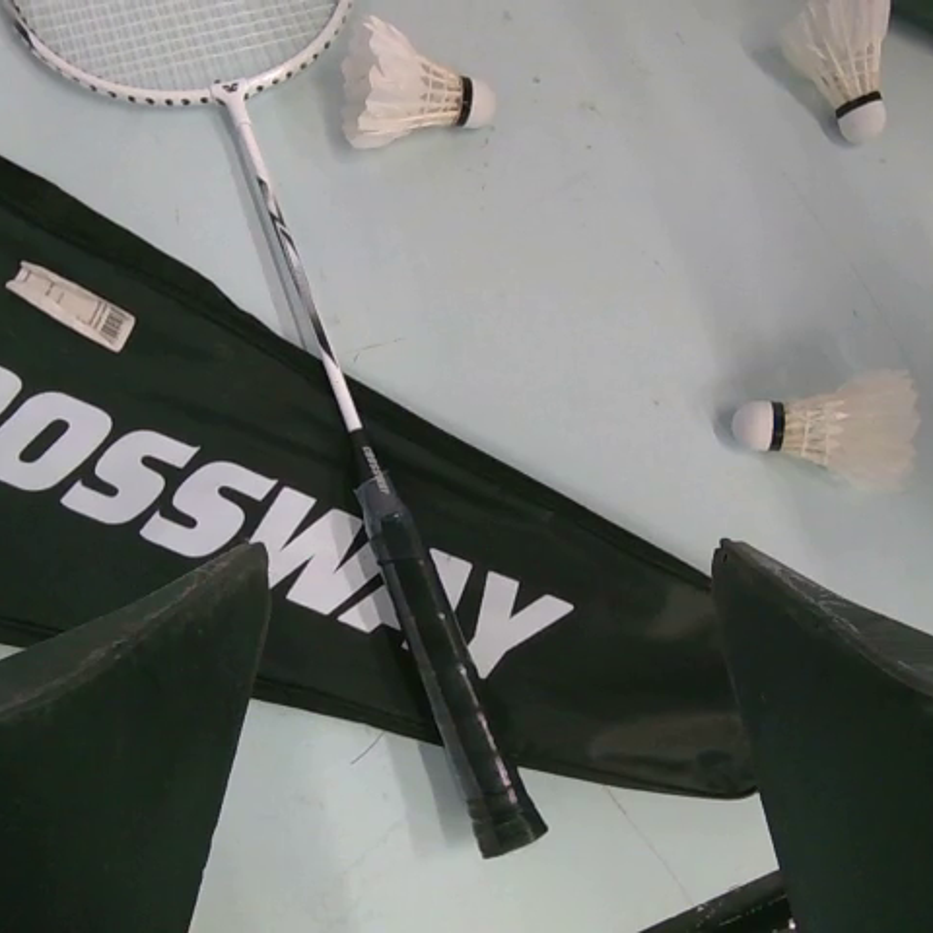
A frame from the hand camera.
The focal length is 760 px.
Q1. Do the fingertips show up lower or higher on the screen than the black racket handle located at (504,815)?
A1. Higher

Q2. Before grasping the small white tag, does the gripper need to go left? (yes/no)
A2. Yes

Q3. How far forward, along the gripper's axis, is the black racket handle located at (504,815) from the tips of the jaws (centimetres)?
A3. 1.0 cm

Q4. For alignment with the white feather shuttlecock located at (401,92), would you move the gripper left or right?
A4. Left

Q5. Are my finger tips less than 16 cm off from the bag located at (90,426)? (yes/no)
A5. No

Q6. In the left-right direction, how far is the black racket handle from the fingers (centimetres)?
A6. Right: 0.4 cm

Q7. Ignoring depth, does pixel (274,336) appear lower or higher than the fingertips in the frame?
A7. Higher

